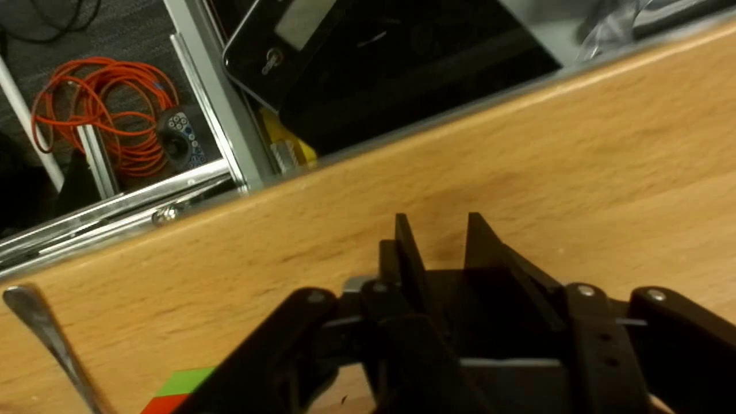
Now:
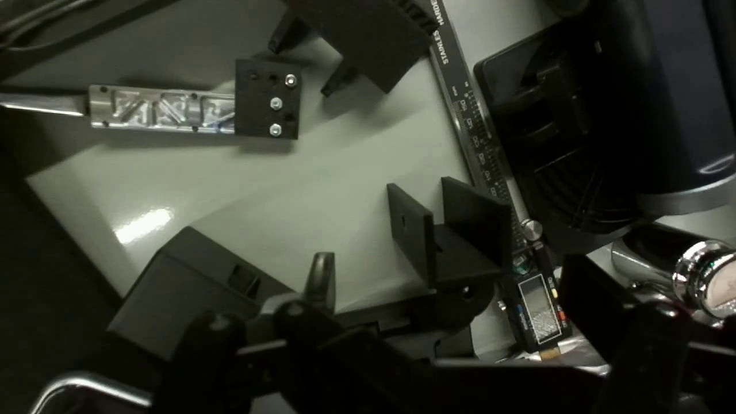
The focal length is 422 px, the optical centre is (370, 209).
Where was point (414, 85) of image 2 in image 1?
out of view
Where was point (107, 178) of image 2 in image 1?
out of view
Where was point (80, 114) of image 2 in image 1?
out of view
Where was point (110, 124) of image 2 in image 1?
out of view
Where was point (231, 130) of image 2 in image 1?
out of view
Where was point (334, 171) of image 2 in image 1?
out of view
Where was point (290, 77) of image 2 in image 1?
out of view
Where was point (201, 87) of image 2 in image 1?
out of view
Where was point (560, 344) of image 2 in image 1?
out of view
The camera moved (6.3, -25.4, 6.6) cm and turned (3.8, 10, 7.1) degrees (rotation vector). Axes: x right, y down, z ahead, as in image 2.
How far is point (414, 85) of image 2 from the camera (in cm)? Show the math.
Same point in image 1: out of view, so can't triangulate
Depth by eye ≈ 22.3 cm
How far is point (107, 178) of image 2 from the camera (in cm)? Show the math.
Same point in image 1: out of view, so can't triangulate
Depth by eye ≈ 21.4 cm
